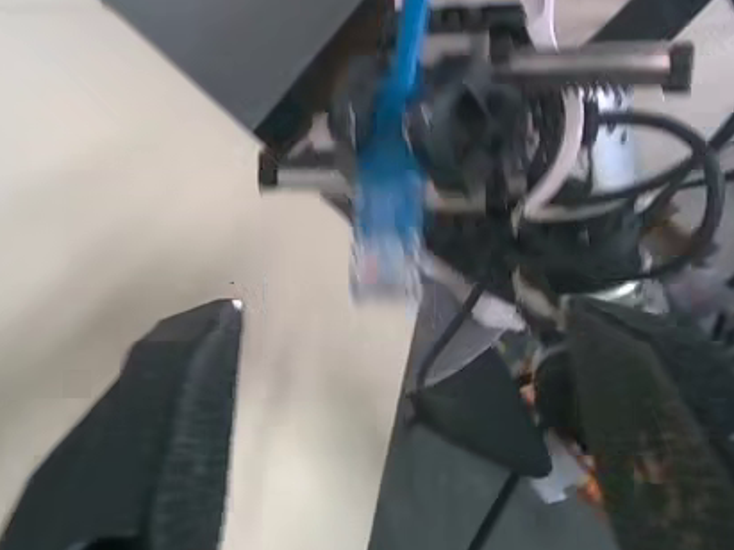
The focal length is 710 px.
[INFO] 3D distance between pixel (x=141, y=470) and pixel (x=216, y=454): 0.020 m
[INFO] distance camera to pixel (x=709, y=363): 0.077 m
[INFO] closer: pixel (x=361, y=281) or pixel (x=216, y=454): pixel (x=216, y=454)
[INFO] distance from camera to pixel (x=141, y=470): 0.064 m
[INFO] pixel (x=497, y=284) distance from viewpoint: 0.327 m
